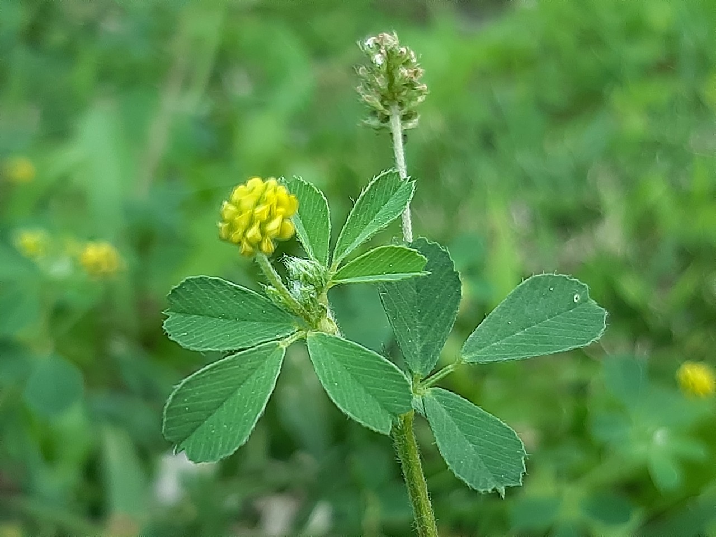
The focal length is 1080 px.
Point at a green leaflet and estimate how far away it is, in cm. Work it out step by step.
Location: (537, 321)
Endpoints: (462, 347), (596, 303)
Apparent span = sqrt((596 - 462)**2 + (347 - 303)**2) = 141 px
True span ~ 1.2 cm
Distance = focal length * true span / apparent span = 1080 * 1.2 / 141 = 9.2 cm
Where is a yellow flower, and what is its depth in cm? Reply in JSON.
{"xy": [258, 215], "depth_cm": 8.0}
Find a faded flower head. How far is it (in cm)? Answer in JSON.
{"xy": [390, 81], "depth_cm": 8.9}
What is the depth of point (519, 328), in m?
0.092
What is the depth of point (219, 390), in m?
0.083
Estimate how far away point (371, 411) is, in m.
0.079
